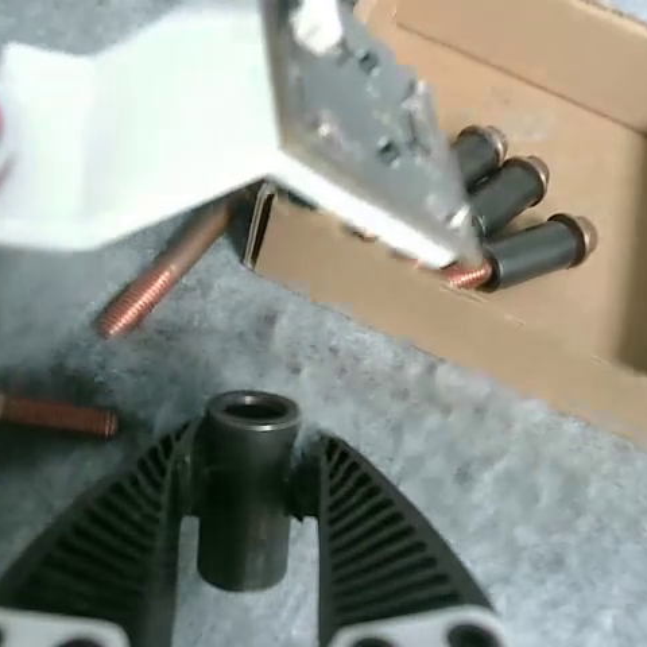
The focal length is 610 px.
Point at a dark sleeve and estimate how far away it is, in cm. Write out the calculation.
Position in the image: (248, 499)
Edge pixels: (231, 591), (252, 390)
Apparent size = √((252 − 231)² + (591 − 390)²) = 202 px
Physical size ≈ 3.8 cm
Depth = focal length × physical size / apparent size = 610 × 3.8 / 202 = 11.5 cm
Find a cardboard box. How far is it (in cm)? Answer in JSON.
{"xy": [402, 290], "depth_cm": 17.8}
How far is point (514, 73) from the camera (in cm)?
27.0
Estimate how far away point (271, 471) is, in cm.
11.3
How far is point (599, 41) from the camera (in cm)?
25.0
